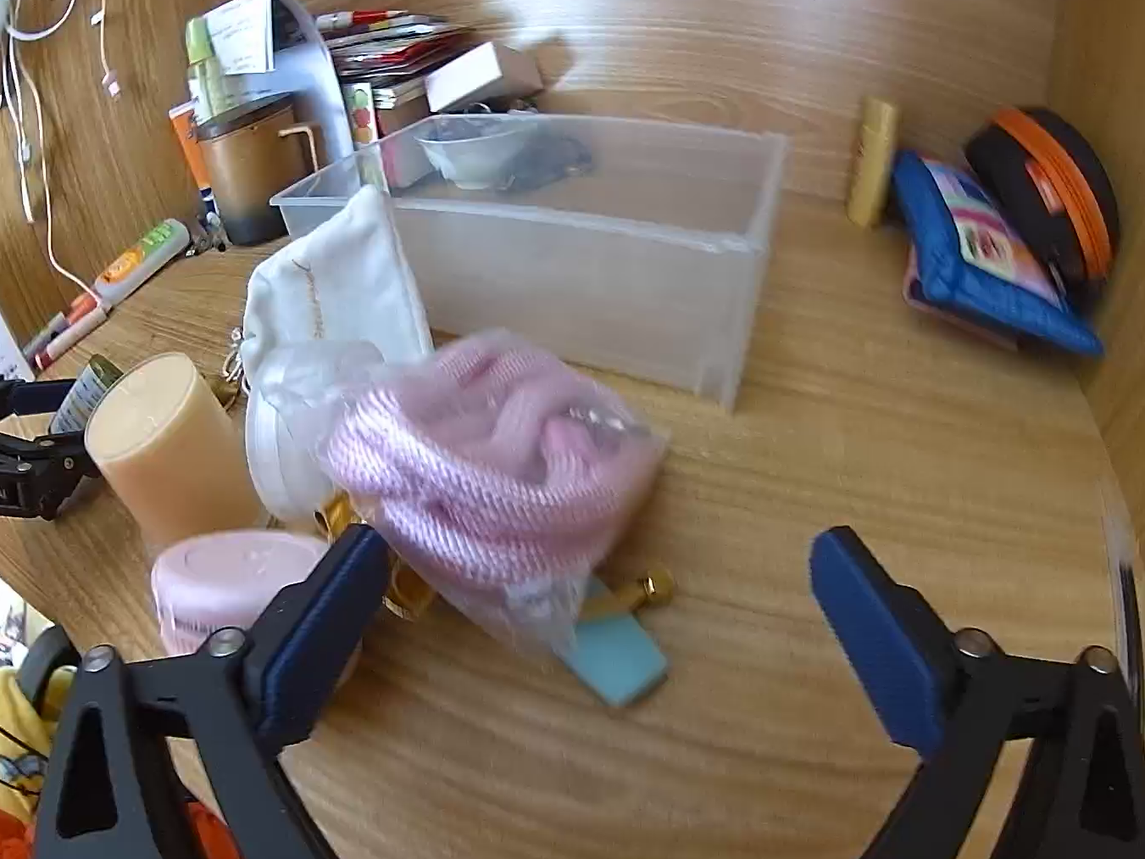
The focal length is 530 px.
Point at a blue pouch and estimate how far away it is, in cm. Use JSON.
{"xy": [986, 257], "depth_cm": 21.4}
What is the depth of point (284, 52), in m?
0.310
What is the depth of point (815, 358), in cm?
24.2
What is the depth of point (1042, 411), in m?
0.208
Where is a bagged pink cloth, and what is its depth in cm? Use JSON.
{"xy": [495, 468], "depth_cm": 12.4}
